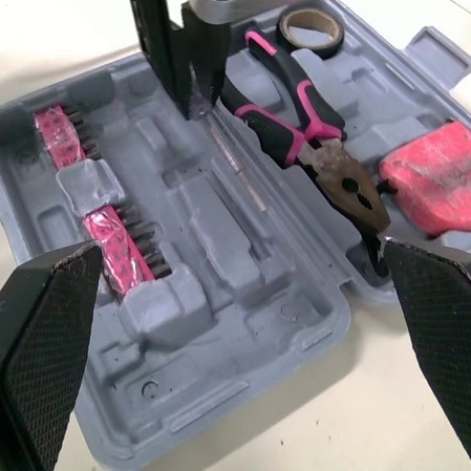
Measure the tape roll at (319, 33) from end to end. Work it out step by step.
Physical size ≈ 4.3 cm
Opposite edges: (279, 22), (342, 39)
Apparent size = √((342 − 279)² + (39 − 22)²) = 65 px
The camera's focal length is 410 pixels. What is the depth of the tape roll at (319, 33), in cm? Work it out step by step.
Distance = focal length × physical size ÷ apparent size = 410 × 4.3 ÷ 65 = 27.1 cm
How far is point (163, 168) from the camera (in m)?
0.225
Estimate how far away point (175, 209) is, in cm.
21.1
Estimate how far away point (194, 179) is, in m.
0.214
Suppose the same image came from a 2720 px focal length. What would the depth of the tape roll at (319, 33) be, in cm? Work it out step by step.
Distance = focal length × physical size ÷ apparent size = 2720 × 4.3 ÷ 65 = 179.9 cm
